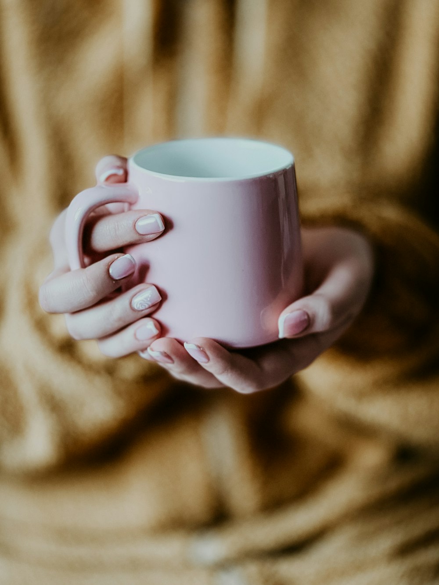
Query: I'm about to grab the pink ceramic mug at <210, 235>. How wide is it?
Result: 10.6 centimetres.
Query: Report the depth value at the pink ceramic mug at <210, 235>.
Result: 42.0 centimetres.
